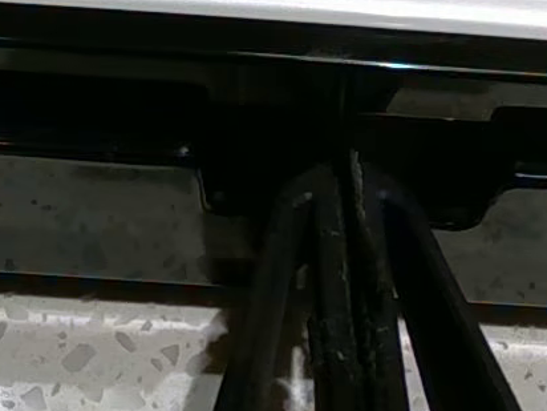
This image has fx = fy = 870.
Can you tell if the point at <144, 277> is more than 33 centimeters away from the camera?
no

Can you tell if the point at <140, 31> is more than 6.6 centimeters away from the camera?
yes

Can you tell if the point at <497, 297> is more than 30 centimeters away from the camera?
no

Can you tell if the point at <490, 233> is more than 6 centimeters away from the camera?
yes

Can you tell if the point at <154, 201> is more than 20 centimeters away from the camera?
no

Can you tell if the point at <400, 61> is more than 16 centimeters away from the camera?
no

